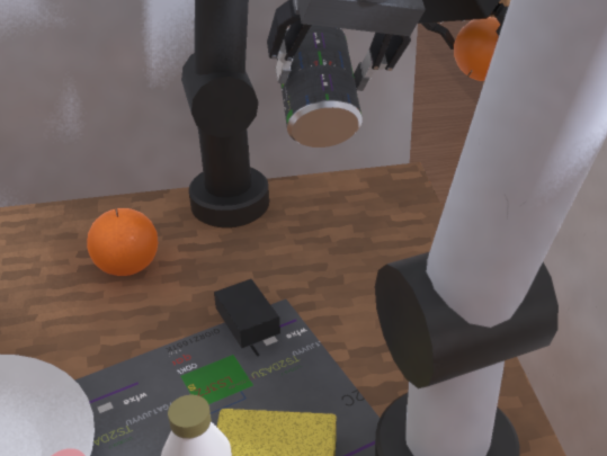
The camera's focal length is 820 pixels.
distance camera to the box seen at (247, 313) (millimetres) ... 878
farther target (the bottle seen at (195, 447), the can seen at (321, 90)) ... can
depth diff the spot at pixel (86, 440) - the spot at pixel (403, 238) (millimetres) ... -264
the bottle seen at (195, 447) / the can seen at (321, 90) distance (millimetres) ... 350
